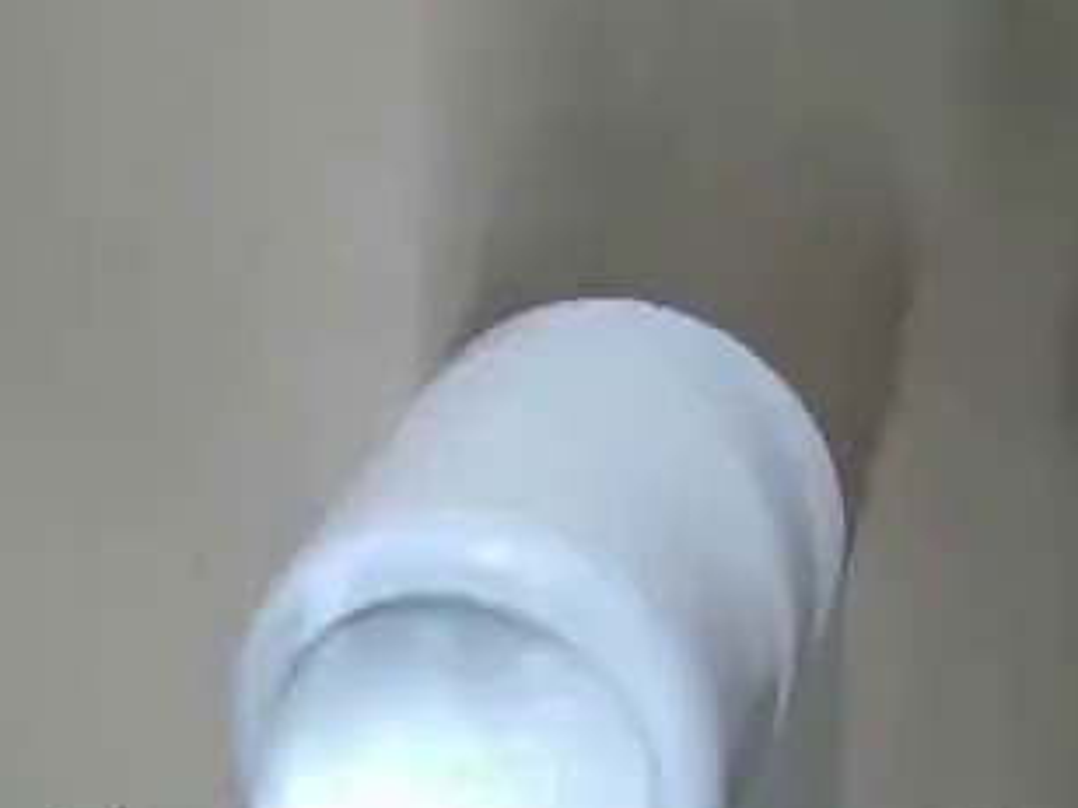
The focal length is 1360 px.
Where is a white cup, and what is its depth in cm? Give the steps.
Pixel: (540, 634)
Edges: (318, 528), (752, 748)
Size in the image = √((752 - 318)² + (748 - 528)²) = 487 px
True size ≈ 5.3 cm
Distance from the camera = focal length · true size / size in the image = 1360 · 5.3 / 487 = 14.8 cm
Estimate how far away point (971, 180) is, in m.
0.20
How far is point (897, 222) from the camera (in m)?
0.20
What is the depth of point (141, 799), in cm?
25.3
